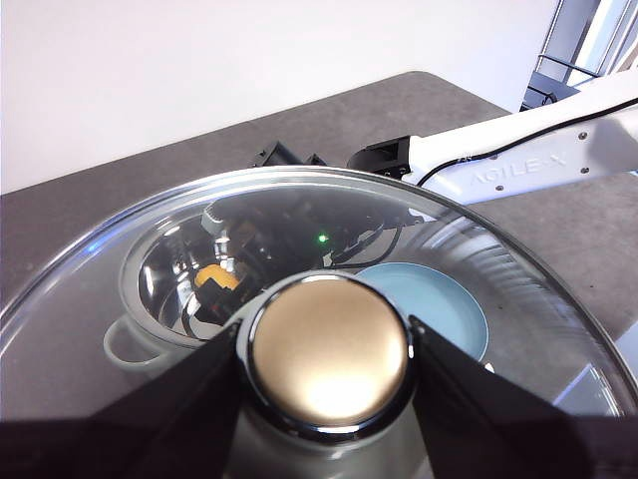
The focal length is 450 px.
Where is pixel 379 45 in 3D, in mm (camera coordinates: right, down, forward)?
(132, -484, 1130)

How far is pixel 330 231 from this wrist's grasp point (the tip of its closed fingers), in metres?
0.097

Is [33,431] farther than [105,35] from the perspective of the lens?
No

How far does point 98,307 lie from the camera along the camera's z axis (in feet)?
0.606

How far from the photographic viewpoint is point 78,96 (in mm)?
767

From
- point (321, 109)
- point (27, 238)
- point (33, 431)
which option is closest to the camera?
point (33, 431)

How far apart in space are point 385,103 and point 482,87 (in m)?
0.619

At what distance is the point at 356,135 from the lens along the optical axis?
3.233 ft

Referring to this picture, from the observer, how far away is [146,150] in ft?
2.951

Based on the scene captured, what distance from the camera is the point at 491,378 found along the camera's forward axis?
0.093 metres

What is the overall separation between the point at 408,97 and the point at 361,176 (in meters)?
0.972

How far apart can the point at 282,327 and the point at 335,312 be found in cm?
1.4

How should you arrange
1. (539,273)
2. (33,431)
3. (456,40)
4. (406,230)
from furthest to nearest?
1. (456,40)
2. (406,230)
3. (539,273)
4. (33,431)

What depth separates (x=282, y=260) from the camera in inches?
8.45

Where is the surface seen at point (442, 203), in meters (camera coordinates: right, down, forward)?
(0.057, -0.018, 0.223)

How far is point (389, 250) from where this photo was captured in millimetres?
225

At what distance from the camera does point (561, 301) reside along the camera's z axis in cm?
19.3

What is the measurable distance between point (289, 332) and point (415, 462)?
63 millimetres

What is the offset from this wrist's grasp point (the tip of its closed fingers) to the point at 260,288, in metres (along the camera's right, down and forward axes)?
(-0.030, -0.004, 0.075)

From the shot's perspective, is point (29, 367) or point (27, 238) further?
point (27, 238)

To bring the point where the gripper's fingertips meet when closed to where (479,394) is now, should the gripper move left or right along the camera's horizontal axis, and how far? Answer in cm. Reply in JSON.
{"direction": "right", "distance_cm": 3.0}

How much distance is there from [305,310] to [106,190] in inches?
31.12

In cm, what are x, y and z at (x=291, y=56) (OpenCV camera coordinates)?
(-7.5, -40.0, 99.0)

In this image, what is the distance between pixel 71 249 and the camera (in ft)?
0.626

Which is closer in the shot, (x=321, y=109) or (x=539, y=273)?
(x=539, y=273)

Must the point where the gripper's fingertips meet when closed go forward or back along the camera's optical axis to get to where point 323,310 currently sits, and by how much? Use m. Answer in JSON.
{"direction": "back", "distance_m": 0.020}

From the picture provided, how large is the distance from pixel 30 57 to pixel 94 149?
0.612ft
